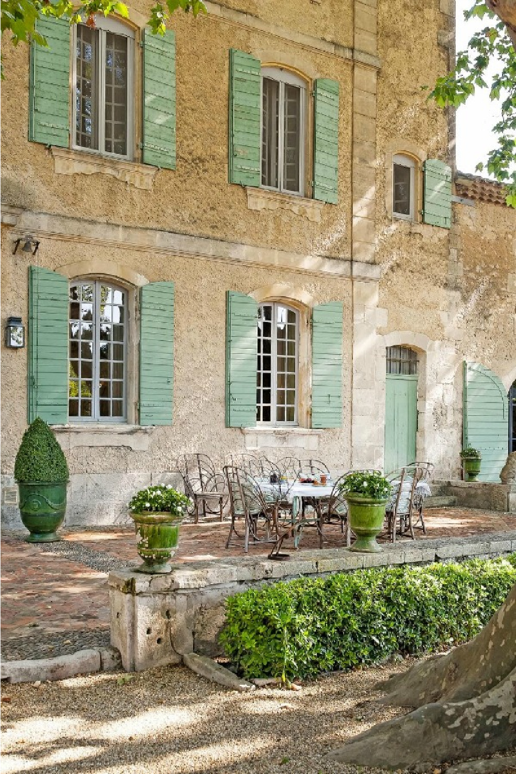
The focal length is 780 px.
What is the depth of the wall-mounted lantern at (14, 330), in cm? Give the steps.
Opposite edges: (15, 316), (14, 348)
Physical size ≈ 35.5 cm
Size in the image = sqrt((15 - 14)^2 + (348 - 316)^2) = 32 px
Depth = focal length * physical size / size in the image = 780 * 35.5 / 32 = 865.3 cm
